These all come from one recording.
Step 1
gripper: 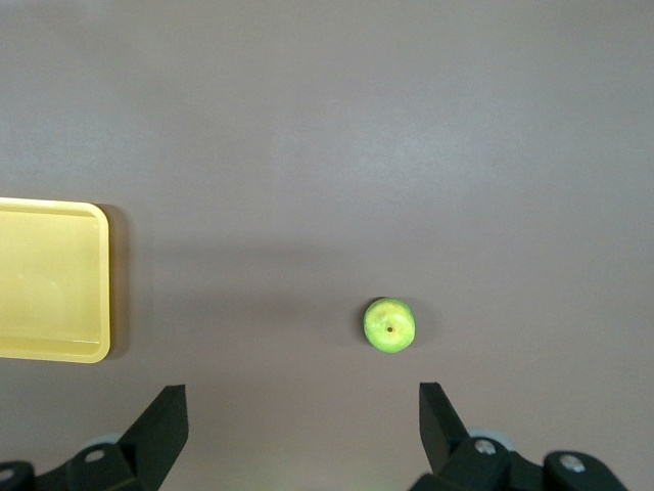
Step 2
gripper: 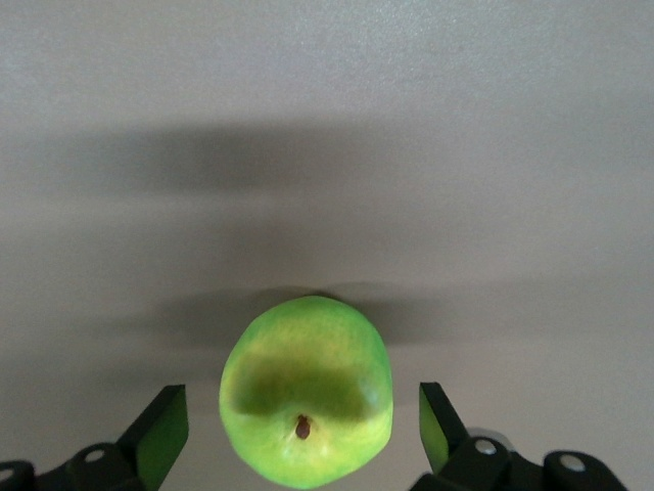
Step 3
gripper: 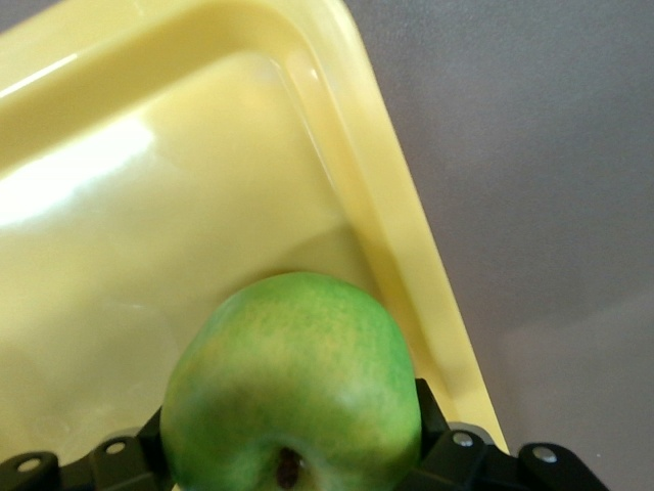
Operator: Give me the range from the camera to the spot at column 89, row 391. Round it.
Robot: 18 cm.
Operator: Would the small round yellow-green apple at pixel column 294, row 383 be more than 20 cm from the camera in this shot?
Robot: No.
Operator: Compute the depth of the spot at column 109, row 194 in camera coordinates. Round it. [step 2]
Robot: 19 cm.
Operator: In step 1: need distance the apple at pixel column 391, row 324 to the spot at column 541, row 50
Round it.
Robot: 46 cm.
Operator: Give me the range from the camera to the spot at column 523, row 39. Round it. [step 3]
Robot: 13 cm.
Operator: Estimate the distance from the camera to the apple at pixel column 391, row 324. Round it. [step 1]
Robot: 59 cm.
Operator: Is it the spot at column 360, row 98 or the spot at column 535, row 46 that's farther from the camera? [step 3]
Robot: The spot at column 535, row 46.
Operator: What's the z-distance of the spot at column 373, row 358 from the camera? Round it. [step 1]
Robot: 66 cm.
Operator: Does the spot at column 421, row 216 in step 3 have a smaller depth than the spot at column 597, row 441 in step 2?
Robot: Yes.
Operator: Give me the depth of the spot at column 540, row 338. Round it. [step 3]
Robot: 18 cm.
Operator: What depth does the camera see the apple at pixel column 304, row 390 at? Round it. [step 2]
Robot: 17 cm.
